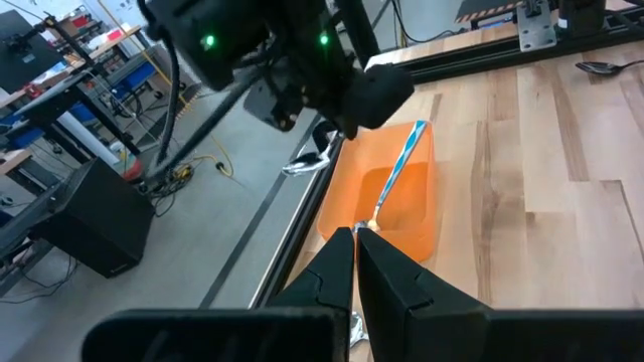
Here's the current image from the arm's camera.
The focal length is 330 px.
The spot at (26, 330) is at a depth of 211.4 centimetres.
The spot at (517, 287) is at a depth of 30.6 centimetres.
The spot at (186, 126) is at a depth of 360.7 centimetres.
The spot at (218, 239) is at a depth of 200.1 centimetres.
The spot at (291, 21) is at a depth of 26.5 centimetres.
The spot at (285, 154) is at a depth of 241.1 centimetres.
